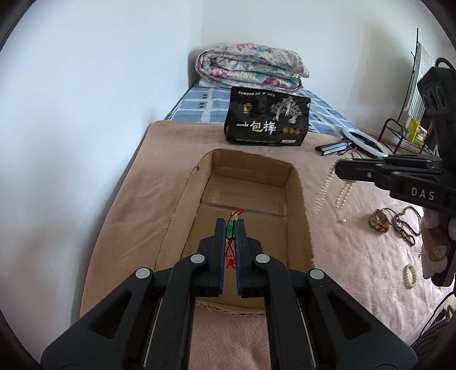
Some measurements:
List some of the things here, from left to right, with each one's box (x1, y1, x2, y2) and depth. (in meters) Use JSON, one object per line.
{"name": "cardboard box", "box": [161, 149, 313, 314], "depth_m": 0.334}
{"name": "folded floral quilt", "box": [196, 43, 309, 92], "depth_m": 0.891}
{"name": "black snack bag", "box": [224, 87, 311, 146], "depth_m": 0.420}

